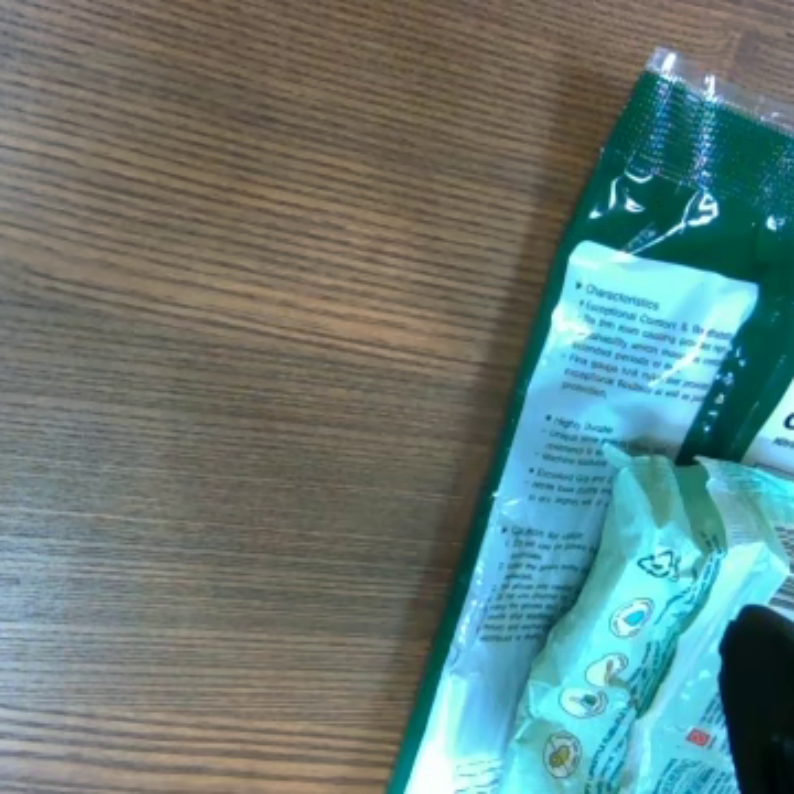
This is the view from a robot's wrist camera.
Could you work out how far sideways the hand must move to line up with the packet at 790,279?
right by 0.116 m
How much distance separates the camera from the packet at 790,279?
0.186 m
